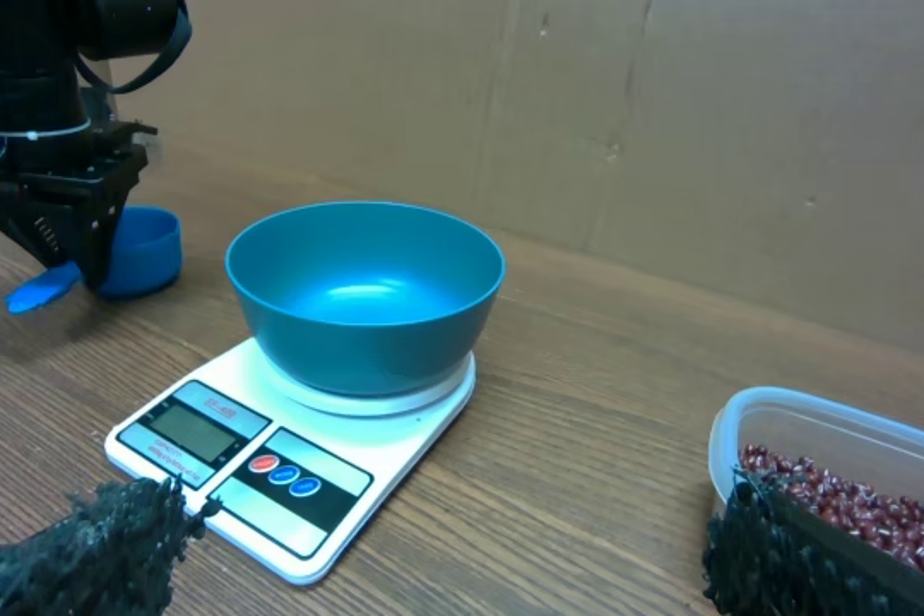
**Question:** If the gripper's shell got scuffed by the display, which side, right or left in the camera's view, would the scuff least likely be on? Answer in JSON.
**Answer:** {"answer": "right"}

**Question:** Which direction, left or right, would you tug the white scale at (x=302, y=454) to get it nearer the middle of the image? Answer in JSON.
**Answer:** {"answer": "right"}

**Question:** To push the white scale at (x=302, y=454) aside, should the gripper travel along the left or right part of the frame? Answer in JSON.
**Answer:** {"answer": "left"}

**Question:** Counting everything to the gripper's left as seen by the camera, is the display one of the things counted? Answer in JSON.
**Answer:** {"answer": "yes"}

